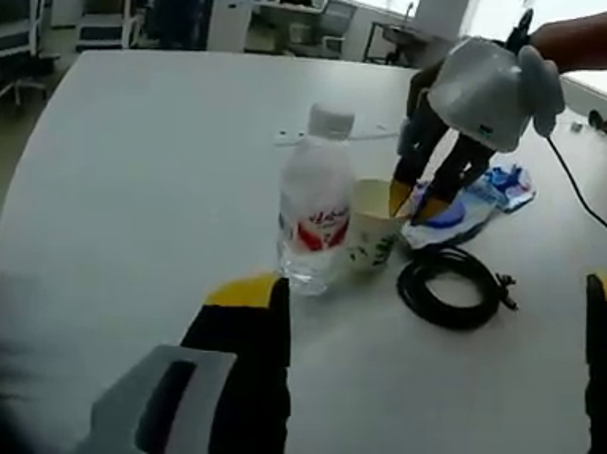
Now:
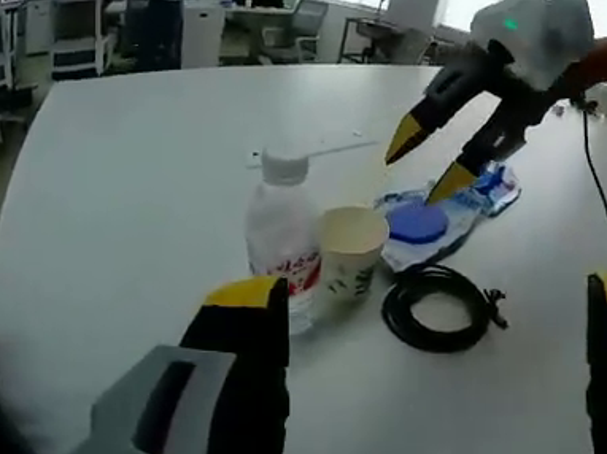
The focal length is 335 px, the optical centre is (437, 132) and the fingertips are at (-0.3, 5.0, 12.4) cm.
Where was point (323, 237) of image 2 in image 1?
[354, 199]
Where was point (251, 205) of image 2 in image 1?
[290, 160]
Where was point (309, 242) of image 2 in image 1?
[342, 199]
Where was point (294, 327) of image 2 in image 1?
[313, 287]
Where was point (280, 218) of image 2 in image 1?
[319, 171]
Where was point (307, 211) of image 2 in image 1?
[345, 169]
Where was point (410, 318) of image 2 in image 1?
[425, 292]
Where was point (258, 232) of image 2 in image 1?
[294, 184]
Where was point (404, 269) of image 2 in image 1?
[422, 246]
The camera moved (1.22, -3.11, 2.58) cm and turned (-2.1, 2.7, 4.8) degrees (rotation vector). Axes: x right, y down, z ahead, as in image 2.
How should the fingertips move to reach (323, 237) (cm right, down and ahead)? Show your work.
Match in image 1: (354, 199)
Lens distortion: too large to triangulate
Depth ≈ 28.2 cm
Right of the camera ≈ -10.4 cm
Down from the camera ≈ 9.5 cm
From the fingertips = (right, down, depth) − fingertips = (-10.4, 9.5, 28.2) − (-0.3, 5.0, 12.4) = (-10.1, 4.5, 15.8) cm
Would the fingertips close on that exact spot? no
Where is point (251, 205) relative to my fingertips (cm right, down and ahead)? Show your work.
Match in image 1: (290, 160)
Lens distortion: too large to triangulate
Depth ≈ 20.6 cm
Right of the camera ≈ -13.1 cm
Down from the camera ≈ 5.1 cm
From the fingertips = (right, down, depth) − fingertips = (-13.1, 5.1, 20.6) − (-0.3, 5.0, 12.4) = (-12.8, 0.1, 8.2) cm
Would the fingertips close on that exact spot? no
